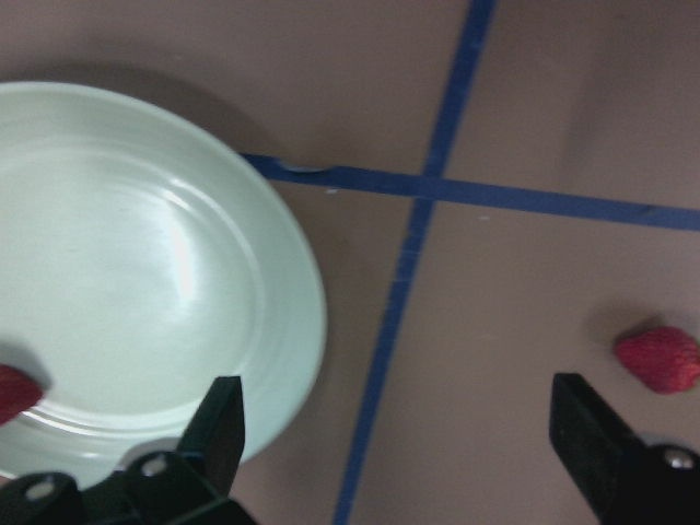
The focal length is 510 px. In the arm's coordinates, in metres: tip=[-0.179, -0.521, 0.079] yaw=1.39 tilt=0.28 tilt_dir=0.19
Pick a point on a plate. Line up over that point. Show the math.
Plate: pixel (143, 273)
Going straight down, the gripper lands at: (368, 266)
Gap right in the image ≈ -0.097 m
Gap up in the image ≈ 0.007 m
Image right, in the arm's axes = (cos(yaw), sin(yaw)) = (cos(1.39), sin(1.39)) = (0.180, 0.984)
Image up, in the arm's axes = (-sin(yaw), cos(yaw)) = (-0.984, 0.180)
Move = gap right × image right + gap up × image up = -0.097 × (0.180, 0.984) + 0.007 × (-0.984, 0.180) = (-0.024, -0.094) m
Goal = tip + move = (-0.179, -0.521) + (-0.024, -0.094) = (-0.203, -0.615) m
Length of the move = √((-0.024)² + (-0.094)²) = 0.097 m
Lined up to begin with (within 0.02 m)? 0.097 ≥ 0.02, so no
